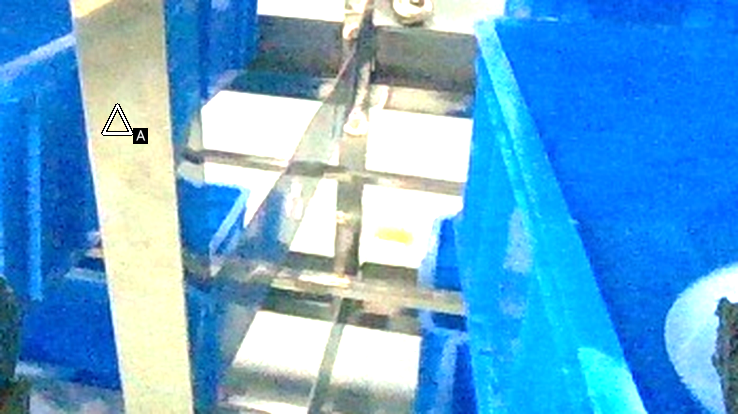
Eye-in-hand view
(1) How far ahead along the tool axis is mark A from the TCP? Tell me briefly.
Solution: 22.0 centimeters.
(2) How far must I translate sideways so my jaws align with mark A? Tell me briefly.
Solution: Close to 8.2 centimeters to the left.
